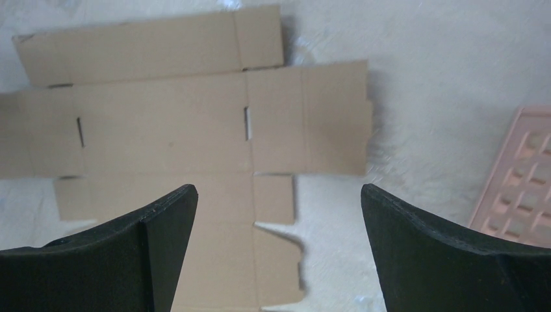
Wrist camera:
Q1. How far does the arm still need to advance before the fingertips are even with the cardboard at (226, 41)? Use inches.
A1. 6.1

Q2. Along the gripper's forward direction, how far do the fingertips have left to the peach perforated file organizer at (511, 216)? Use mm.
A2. 10

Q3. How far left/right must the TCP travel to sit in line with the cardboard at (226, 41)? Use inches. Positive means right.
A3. -1.8

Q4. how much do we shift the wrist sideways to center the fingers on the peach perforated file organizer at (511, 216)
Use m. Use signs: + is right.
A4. 0.164

